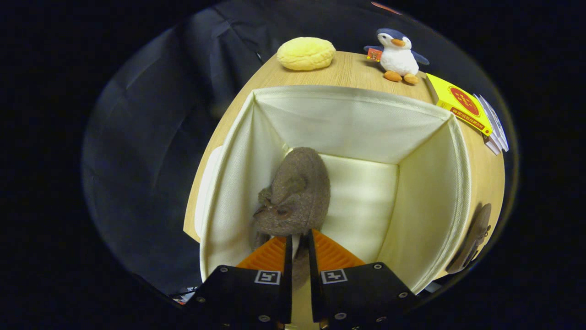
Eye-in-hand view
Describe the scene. A gripper with orange fingers reaches into a cream fabric bin that holds a brown shoe. The bin sits on a light wooden table, with a pale yellow rounded object, a plush penguin and a yellow box behind it. Dark fabric fills the area to the left.
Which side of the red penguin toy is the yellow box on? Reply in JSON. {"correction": "The penguin toy is dark blue and white, not red.", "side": "right"}
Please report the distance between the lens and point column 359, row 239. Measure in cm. ~20 cm
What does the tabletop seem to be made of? It seems to be made of light-coloured wood or a wood-look laminate.
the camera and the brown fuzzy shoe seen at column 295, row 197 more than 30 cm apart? No
